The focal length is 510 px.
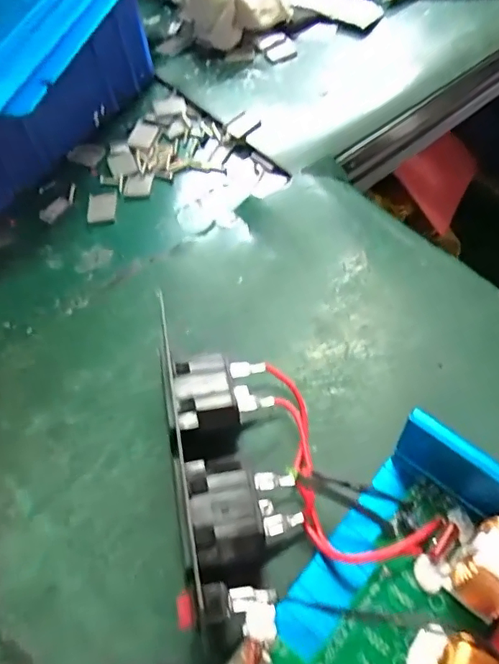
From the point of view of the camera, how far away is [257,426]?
0.254 m

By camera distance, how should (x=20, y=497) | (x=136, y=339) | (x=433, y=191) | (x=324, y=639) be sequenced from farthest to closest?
(x=433, y=191) → (x=136, y=339) → (x=20, y=497) → (x=324, y=639)

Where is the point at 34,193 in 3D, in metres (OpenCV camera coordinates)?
(-0.149, -0.097, 0.354)

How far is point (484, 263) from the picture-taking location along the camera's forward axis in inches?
45.21

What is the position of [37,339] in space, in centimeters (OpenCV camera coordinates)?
(-12.1, 0.4, 29.5)

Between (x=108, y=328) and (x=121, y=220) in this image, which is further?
(x=121, y=220)

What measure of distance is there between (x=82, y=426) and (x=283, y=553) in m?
0.116

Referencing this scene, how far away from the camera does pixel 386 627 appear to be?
190mm

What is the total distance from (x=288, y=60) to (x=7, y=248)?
270 millimetres

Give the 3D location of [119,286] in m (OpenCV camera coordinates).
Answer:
(-0.079, -0.029, 0.312)

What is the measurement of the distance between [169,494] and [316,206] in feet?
0.648

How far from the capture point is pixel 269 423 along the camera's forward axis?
0.833 feet

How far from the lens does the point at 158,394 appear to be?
0.268 m

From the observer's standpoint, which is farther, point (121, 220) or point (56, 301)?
point (121, 220)

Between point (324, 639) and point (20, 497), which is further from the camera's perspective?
point (20, 497)

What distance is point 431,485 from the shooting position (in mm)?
214

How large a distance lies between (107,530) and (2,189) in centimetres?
23.4

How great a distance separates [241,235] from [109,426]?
14.3 cm

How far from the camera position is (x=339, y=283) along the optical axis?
0.984 feet

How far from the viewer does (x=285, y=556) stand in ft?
0.732

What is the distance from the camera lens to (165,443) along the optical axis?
0.836 ft

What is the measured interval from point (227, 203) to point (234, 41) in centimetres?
18.6

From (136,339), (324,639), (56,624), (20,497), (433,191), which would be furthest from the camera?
(433,191)
